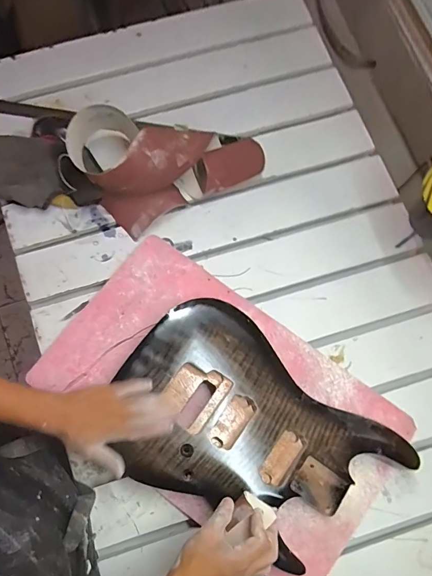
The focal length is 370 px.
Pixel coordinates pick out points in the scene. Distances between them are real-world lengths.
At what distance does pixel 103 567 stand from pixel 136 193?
0.605 meters

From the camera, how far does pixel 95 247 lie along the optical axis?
665 mm

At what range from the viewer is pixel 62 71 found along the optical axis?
0.794 meters

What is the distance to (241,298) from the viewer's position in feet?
2.162

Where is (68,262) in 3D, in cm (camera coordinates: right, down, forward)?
(-25.9, -4.0, 64.5)

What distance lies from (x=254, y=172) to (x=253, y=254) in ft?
0.483

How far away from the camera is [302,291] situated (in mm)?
693

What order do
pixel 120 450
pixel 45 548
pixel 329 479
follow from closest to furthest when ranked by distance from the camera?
pixel 45 548, pixel 120 450, pixel 329 479

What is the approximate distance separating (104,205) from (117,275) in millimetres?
152

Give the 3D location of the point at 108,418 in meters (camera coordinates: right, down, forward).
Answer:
(-0.149, 0.180, 0.477)

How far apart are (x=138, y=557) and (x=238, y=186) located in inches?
25.52

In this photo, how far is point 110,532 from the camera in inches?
18.85

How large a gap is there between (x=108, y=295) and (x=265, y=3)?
0.681 meters

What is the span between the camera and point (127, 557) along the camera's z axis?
472 mm

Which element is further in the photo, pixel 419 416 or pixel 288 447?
pixel 419 416

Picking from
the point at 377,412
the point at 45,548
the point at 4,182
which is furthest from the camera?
the point at 4,182

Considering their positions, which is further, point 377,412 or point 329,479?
point 377,412

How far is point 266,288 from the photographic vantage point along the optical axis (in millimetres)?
683

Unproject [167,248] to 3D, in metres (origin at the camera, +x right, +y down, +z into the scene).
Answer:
(-0.090, -0.060, 0.678)

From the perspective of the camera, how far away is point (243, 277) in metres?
0.685

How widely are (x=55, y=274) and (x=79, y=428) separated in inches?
11.28

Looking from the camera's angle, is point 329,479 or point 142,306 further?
point 142,306

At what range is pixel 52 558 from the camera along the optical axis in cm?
30.6
